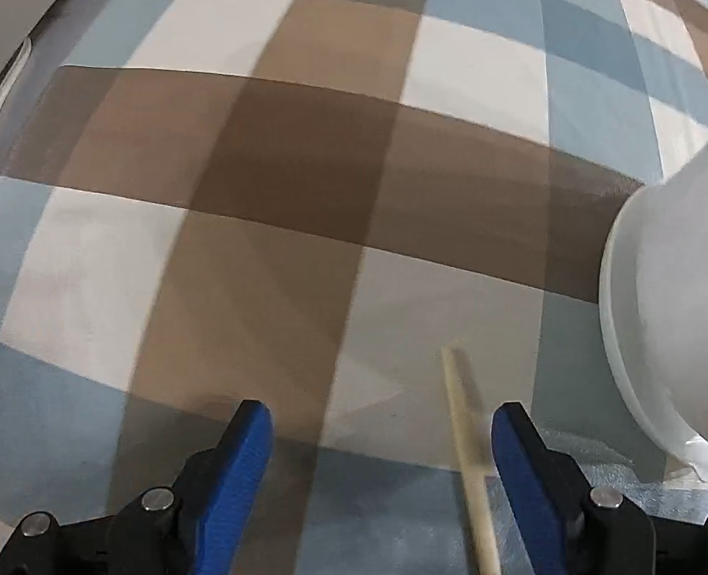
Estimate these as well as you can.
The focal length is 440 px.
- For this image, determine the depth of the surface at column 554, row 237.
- 150 mm.
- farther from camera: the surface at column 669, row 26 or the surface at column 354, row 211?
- The surface at column 669, row 26.
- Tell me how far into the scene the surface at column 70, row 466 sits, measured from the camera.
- 115 mm.
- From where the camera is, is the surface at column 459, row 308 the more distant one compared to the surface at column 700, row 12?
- Nope.
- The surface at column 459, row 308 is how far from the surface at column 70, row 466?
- 139 mm.
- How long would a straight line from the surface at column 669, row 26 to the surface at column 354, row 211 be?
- 279 mm.
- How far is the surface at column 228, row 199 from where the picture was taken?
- 146 mm.
